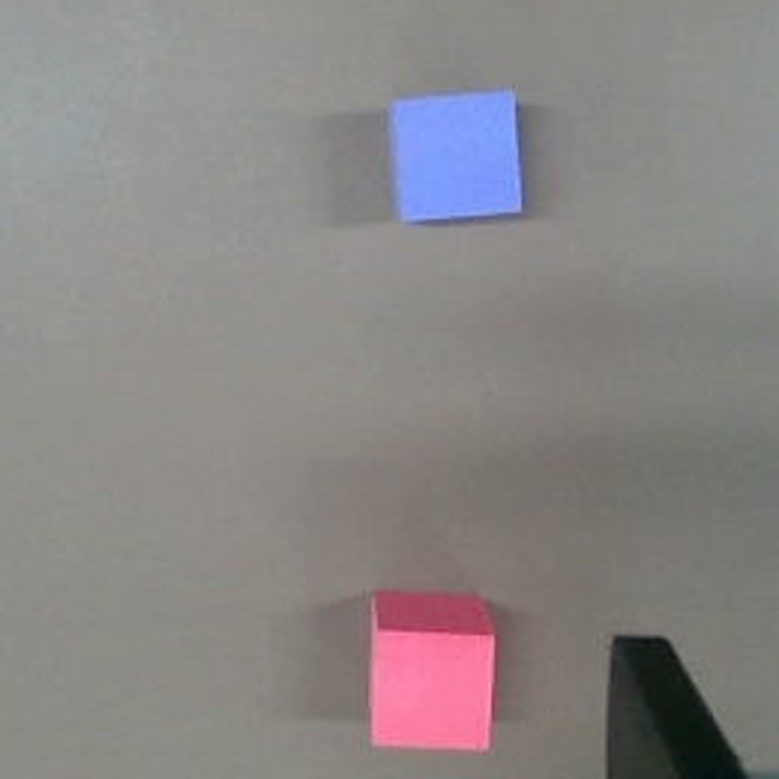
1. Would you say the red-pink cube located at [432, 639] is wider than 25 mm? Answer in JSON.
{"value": true}
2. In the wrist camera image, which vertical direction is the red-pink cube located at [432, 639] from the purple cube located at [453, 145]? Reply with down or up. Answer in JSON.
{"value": "down"}
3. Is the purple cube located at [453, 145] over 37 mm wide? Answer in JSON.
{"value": true}
